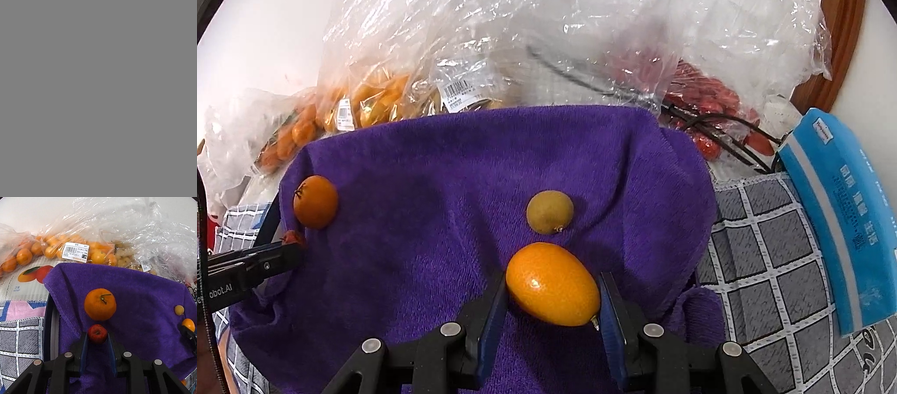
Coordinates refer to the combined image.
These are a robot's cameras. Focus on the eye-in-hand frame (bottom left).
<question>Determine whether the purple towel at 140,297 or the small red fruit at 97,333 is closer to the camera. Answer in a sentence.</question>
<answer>Of the purple towel at 140,297 and the small red fruit at 97,333, the one in front from the camera's view is the small red fruit.</answer>
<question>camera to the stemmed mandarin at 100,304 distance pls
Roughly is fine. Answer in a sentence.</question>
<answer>The stemmed mandarin at 100,304 appears at a camera distance of 12 cm.</answer>
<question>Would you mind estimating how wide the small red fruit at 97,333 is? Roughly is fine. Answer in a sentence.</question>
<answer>From the image, the width of the small red fruit at 97,333 is estimated at 2 cm.</answer>
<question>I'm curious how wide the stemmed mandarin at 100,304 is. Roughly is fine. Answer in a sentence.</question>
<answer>The breadth of the stemmed mandarin at 100,304 is about 4 cm.</answer>
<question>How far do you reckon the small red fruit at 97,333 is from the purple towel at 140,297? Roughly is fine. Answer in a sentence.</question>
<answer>distance from the small red fruit at 97,333 to the purple towel at 140,297 is roughly 12 cm</answer>
